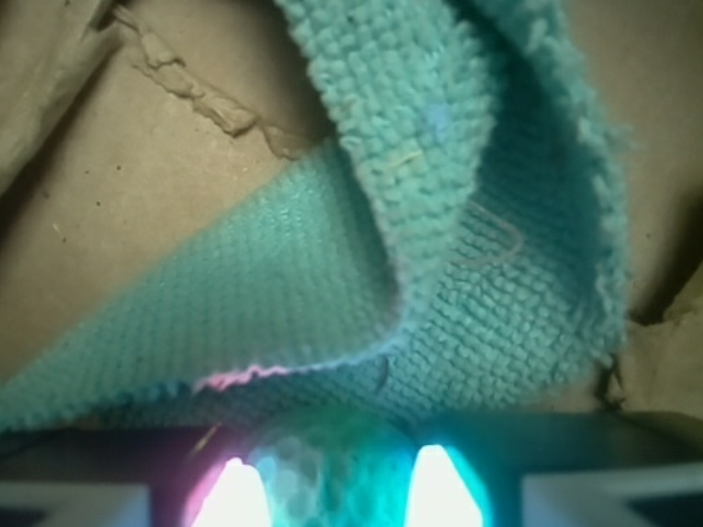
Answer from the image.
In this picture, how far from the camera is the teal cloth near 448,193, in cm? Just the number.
5.6
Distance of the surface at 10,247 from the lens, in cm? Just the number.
7.1
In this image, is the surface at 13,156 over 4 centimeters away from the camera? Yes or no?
yes
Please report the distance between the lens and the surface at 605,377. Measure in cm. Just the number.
8.1
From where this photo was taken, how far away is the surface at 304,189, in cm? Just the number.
7.0
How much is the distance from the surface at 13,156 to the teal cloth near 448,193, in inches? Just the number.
2.6
